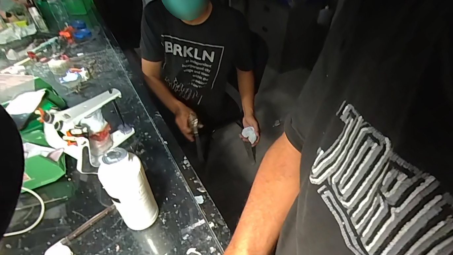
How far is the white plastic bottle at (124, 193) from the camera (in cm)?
45.7
